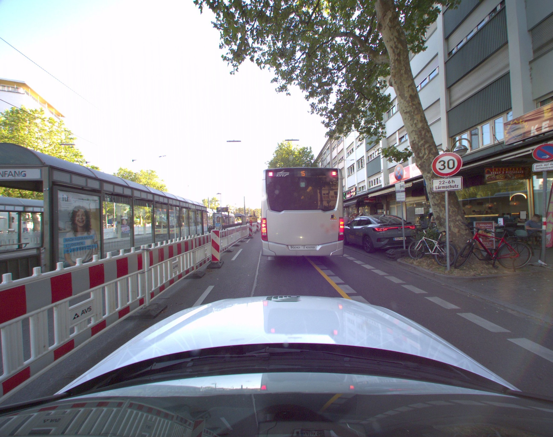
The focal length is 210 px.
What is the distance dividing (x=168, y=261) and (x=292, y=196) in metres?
3.64

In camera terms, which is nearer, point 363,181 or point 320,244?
point 320,244

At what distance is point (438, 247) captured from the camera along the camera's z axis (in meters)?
5.59

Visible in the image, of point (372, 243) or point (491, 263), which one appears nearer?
point (491, 263)

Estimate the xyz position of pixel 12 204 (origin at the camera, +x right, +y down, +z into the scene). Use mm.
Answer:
(-14083, -639, 10883)

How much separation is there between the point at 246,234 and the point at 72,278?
1186 centimetres

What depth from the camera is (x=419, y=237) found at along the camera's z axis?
261 inches

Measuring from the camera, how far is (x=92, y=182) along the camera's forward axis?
5450 millimetres

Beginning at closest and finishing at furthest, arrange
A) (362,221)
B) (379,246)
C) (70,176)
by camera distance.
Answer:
1. (70,176)
2. (379,246)
3. (362,221)

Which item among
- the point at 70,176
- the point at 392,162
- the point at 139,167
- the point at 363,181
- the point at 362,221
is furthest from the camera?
the point at 363,181

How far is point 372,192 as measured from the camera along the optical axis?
58.2 ft

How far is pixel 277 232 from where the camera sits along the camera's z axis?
6.20 meters

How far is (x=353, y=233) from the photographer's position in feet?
33.5

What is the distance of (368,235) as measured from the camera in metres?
8.73

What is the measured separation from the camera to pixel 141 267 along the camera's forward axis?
10.9ft

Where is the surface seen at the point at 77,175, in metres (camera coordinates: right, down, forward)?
(-4.89, -1.00, 4.97)

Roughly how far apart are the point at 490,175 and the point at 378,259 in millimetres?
5797

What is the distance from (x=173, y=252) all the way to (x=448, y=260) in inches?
274

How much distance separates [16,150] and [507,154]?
45.0 ft

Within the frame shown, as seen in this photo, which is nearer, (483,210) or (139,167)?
(139,167)

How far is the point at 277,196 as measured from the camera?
6.22 m

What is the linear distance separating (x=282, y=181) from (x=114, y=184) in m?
5.07

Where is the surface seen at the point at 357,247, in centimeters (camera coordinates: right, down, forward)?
(380, 149, 1022)
